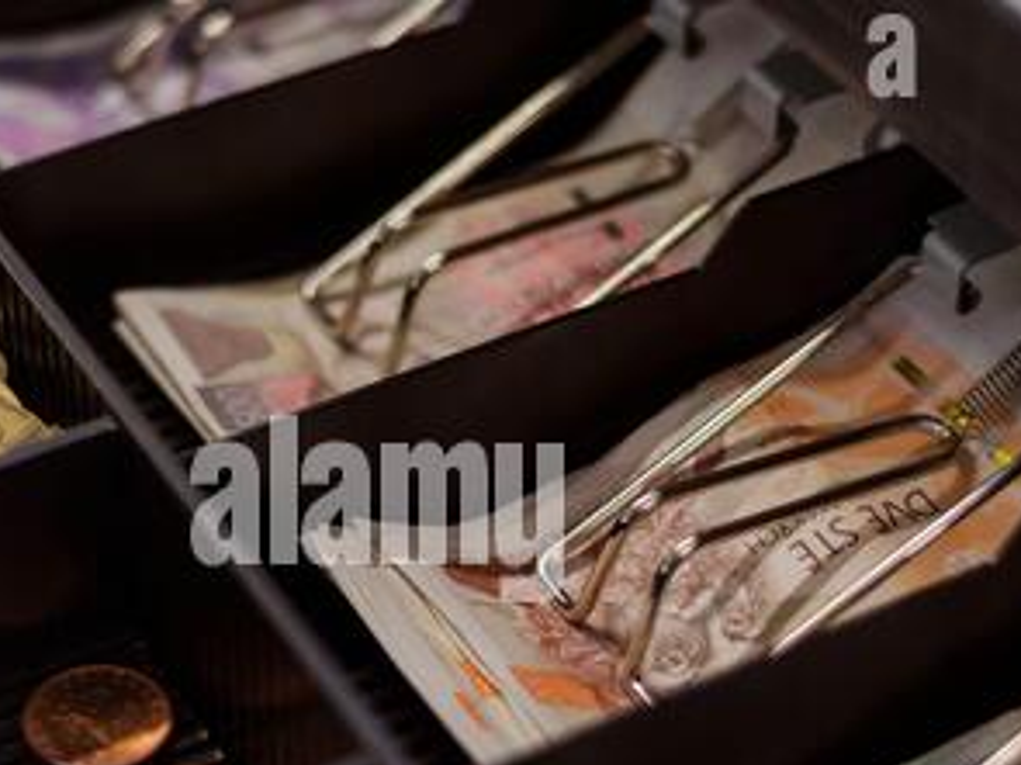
So how far away from us is the metal bill clip at (821,444) in this picture? Roughly is fine.

Approximately 0.59 m

Can you measure the metal bill clip at (821,444) to the banknote at (749,576)? Roughly is fine.

Approximately 0.03 m

Can you tell how far the coin compartment at (29,624) is from the camera? Roughly is fine.

Approximately 0.58 m

